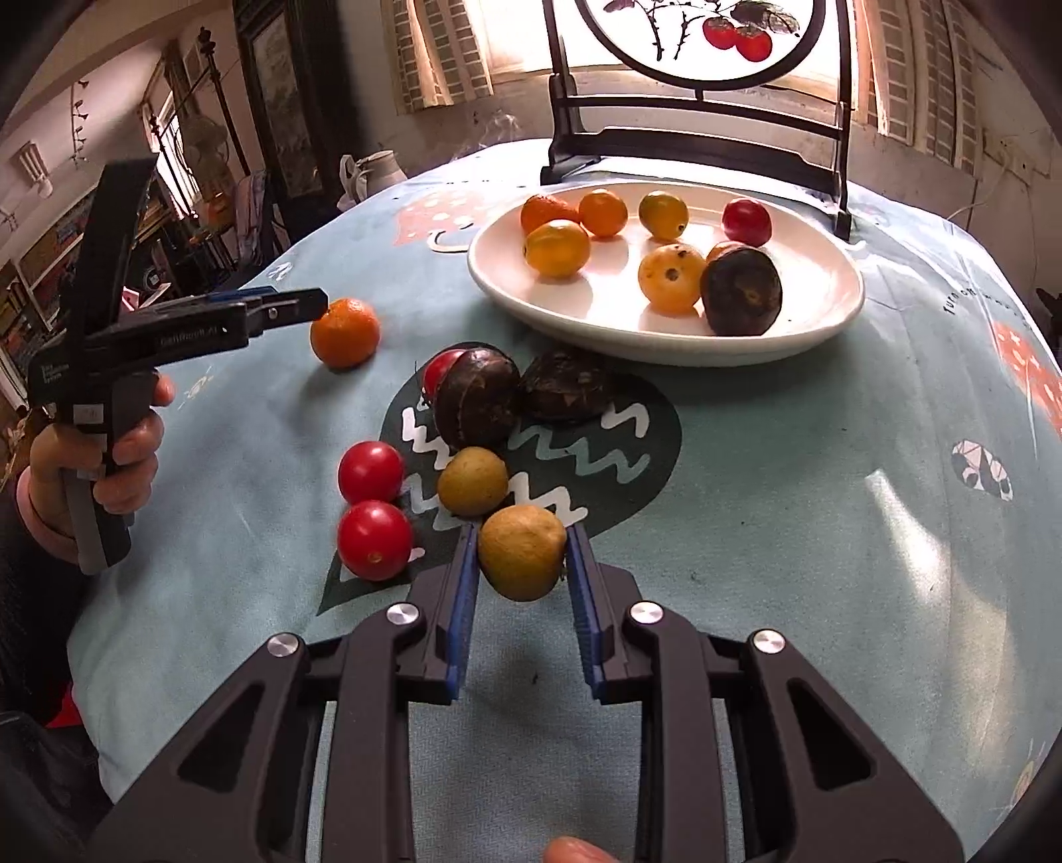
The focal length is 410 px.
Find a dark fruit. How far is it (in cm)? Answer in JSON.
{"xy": [739, 283], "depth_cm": 16.6}
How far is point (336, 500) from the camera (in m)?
0.172
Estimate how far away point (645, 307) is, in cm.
21.2
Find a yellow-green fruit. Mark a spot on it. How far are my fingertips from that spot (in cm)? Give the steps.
Where the fingertips would meet: at (529, 545), depth ≈ 12.9 cm
Yellow-green fruit: at (522, 540), depth ≈ 10.6 cm
Ahead = object depth - fingertip depth = 10.6 - 12.9 = -2.3 cm
Right of the fingertips ≈ -0.2 cm
Down from the fingertips ≈ -0.8 cm
Distance = √(ahead² + right² + down²) = √((-2.3)² + (-0.2)² + (-0.8)²) = 2.4 cm
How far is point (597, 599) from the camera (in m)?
0.083
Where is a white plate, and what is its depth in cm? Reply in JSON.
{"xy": [599, 310], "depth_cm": 21.8}
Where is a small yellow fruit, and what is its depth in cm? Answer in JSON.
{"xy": [558, 247], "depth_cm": 22.4}
